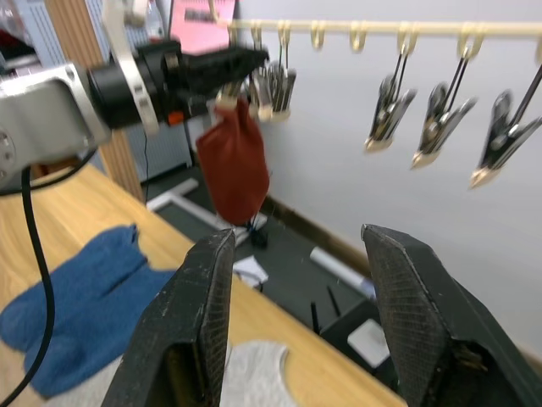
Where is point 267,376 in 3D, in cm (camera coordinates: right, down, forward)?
(-0.5, 15.6, 28.9)

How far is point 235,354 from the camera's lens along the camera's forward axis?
0.31 metres

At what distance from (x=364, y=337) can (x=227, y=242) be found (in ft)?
3.18

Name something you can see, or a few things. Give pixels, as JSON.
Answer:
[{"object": "rust-red sock", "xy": [235, 158]}]

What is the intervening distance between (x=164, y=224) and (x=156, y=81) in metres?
0.28

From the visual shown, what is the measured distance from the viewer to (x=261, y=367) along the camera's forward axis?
0.969 ft

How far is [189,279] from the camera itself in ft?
0.23

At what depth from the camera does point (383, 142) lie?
241 millimetres

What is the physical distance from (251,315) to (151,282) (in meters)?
0.12

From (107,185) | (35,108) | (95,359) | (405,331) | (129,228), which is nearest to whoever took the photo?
(405,331)

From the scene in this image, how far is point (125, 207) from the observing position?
20.03 inches

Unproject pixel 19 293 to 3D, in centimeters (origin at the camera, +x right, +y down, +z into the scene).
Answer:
(-29.7, 11.0, 37.8)

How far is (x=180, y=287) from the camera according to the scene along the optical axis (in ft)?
0.23

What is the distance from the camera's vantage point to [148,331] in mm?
61

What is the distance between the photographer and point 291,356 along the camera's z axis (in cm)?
31.1

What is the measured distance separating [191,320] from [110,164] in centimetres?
57.7

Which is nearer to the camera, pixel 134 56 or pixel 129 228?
pixel 134 56

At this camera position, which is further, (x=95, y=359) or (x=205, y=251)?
(x=95, y=359)
